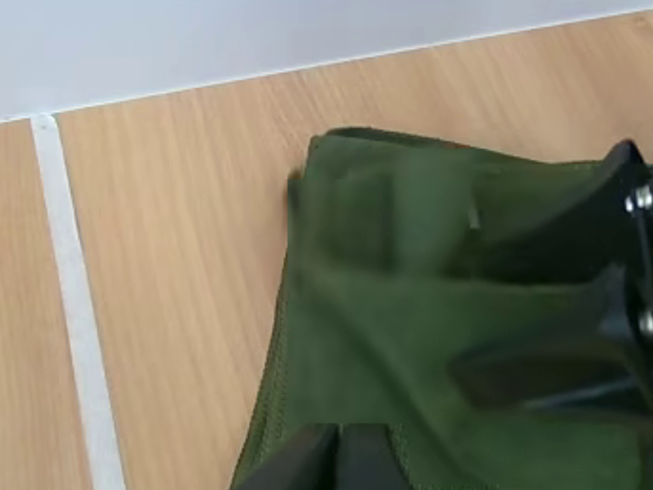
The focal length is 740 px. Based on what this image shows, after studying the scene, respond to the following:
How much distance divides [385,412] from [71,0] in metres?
0.218

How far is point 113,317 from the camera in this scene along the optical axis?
340 mm

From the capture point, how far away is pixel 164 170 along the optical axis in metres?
0.373

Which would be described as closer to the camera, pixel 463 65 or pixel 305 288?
pixel 305 288

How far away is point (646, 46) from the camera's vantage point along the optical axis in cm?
41.5

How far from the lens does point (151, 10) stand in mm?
344

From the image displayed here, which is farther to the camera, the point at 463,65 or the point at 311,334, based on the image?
the point at 463,65

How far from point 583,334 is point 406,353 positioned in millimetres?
120

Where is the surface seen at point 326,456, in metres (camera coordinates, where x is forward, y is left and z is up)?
(0.107, 0.000, -0.031)

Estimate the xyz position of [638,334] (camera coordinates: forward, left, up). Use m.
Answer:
(0.195, -0.086, -0.025)

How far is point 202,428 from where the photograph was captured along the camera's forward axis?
0.319 m

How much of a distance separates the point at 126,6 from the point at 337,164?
11.6 centimetres

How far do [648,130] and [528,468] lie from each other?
20.3 centimetres

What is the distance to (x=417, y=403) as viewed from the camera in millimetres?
310

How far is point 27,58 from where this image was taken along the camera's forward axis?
35.2cm

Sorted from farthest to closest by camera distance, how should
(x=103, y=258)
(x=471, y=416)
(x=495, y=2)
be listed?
(x=495, y=2), (x=103, y=258), (x=471, y=416)

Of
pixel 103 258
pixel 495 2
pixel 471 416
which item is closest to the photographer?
pixel 471 416

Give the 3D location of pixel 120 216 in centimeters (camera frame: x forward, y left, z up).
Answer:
(36.2, 9.5, 1.3)

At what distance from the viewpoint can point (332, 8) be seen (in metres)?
0.370

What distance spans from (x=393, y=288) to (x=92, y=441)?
0.141m

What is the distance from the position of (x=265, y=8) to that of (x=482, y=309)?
0.175 m

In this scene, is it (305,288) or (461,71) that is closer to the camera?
(305,288)

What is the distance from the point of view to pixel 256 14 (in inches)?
14.24
